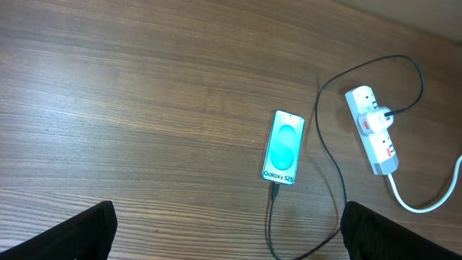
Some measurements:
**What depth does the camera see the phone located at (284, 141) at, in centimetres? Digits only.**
48.3

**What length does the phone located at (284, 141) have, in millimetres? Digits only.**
145

